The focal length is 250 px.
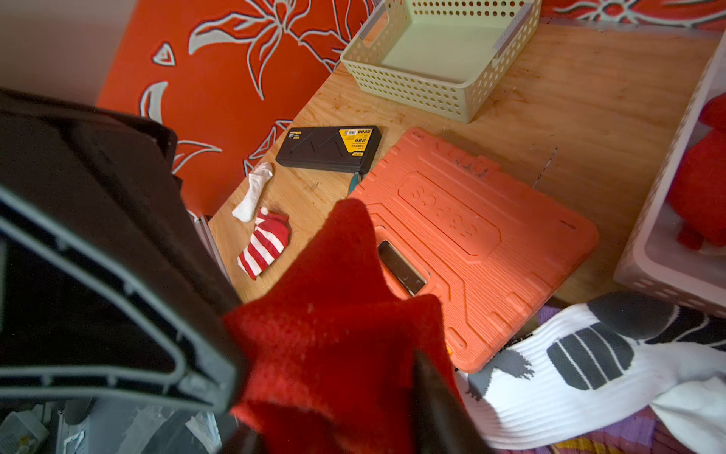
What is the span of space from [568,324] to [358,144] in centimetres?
38.4

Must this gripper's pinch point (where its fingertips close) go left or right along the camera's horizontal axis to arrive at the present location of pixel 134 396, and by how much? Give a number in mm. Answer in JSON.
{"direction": "left", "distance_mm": 60}

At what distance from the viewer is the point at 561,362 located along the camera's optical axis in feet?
0.75

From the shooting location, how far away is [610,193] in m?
0.29

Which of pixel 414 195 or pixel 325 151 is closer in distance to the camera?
pixel 414 195

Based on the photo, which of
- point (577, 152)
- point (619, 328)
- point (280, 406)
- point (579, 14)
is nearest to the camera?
point (280, 406)

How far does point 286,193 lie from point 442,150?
0.35 meters

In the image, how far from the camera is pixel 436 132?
44.1 cm

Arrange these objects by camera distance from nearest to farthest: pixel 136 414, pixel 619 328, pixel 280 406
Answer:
pixel 280 406 → pixel 619 328 → pixel 136 414

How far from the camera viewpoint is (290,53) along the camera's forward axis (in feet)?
2.08

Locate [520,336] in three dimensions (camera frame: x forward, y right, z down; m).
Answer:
(0.271, 0.178, 0.115)

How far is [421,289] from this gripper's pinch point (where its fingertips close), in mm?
218

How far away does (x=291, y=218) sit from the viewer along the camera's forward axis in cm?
52.7

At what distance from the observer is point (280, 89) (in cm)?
65.9

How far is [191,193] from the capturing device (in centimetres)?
65.4

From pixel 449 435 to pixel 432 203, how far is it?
0.950ft

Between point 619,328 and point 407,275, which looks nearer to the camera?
point 619,328

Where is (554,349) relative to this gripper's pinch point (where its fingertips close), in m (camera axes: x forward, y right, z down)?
(0.139, 0.184, 0.060)

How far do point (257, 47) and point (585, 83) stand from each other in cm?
62.6

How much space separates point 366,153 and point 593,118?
32.1 cm

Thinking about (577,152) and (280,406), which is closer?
(280,406)

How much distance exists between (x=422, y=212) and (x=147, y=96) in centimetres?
58.6

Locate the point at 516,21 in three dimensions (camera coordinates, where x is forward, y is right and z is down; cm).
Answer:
(34.5, 22.0, -25.4)

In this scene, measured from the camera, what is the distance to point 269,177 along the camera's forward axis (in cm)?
60.5

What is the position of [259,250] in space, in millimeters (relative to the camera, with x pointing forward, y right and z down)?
(506, -191, 54)

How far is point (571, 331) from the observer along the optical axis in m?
0.23

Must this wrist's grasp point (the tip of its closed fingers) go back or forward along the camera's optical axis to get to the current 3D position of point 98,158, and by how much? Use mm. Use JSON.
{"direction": "back", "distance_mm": 22}
